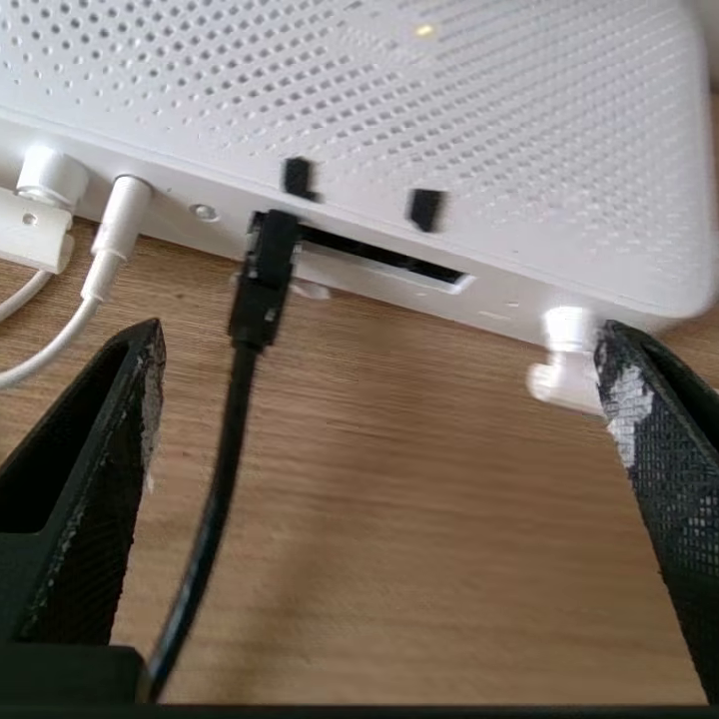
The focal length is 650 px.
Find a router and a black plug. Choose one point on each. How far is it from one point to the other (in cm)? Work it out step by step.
Router: at (470, 133), depth ≈ 15.1 cm
Black plug: at (275, 228), depth ≈ 13.6 cm
Gap across the image ≈ 5.1 cm
Depth gap = 15.1 − 13.6 = 1.5 cm
Total distance = √(gap across the image² + depth gap²) = √(5.1² + 1.5²) = 5.3 cm
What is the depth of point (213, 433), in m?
0.15
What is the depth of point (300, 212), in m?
0.14
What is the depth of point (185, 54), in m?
0.14
